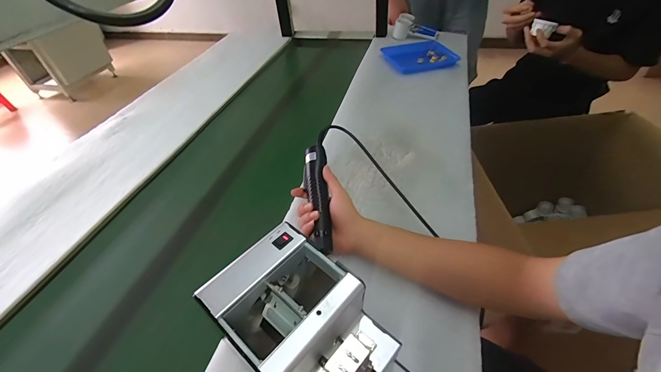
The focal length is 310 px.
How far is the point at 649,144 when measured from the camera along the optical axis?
940mm

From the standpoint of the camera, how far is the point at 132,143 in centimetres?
77.4

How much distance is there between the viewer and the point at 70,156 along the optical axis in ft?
2.531

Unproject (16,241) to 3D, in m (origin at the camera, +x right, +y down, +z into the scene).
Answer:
(-0.575, 0.102, 0.576)

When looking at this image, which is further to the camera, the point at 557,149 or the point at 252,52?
the point at 252,52

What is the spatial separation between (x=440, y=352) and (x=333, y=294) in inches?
7.68

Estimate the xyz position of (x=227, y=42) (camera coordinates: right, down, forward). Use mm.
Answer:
(-373, -518, 1137)

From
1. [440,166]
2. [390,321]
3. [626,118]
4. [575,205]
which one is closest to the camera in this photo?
[390,321]

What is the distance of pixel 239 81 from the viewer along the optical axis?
119.1 centimetres

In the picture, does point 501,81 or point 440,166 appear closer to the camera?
point 440,166

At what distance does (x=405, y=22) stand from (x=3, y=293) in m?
1.229

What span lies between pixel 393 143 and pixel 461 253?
317 millimetres

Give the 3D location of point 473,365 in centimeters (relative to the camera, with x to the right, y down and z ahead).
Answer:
(17.8, 22.3, 39.2)

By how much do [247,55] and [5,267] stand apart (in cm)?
93.6

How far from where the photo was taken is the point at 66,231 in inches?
23.02

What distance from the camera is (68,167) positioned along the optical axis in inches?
28.89

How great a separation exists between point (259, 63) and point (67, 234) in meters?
0.871

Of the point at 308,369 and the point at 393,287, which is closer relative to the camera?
the point at 308,369

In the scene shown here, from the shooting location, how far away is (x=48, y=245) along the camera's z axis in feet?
1.853

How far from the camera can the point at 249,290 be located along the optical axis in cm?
32.2

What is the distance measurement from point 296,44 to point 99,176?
2.819 ft

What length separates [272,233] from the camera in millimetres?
367

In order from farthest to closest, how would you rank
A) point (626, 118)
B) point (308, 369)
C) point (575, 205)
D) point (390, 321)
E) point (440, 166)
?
1. point (575, 205)
2. point (626, 118)
3. point (440, 166)
4. point (390, 321)
5. point (308, 369)
